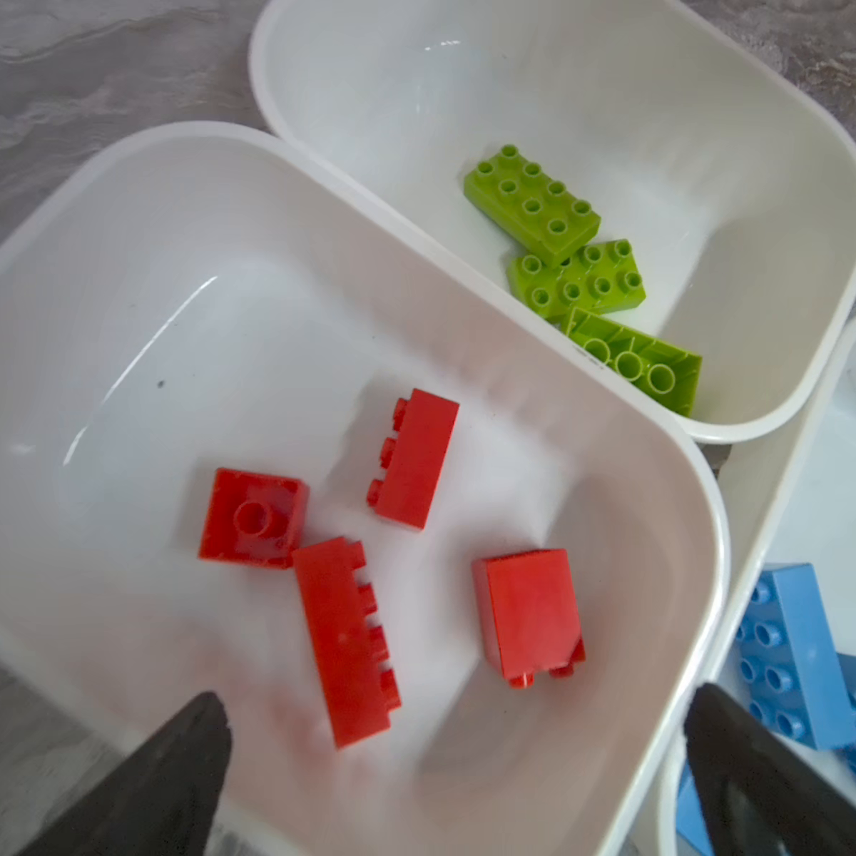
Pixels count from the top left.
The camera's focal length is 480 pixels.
At full length, the lime green oblong brick at [523, 200] measures close to 2.6 inches.
